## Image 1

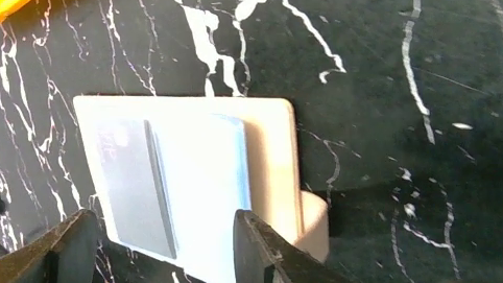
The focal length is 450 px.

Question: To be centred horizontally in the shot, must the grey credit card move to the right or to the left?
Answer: Right.

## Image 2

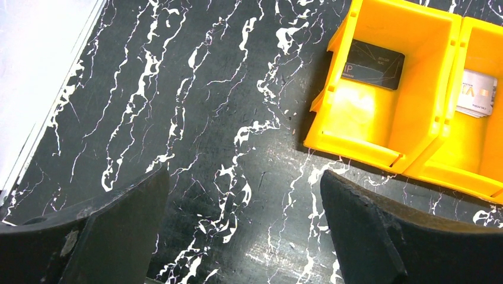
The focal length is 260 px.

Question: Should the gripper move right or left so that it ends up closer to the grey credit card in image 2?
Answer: Right.

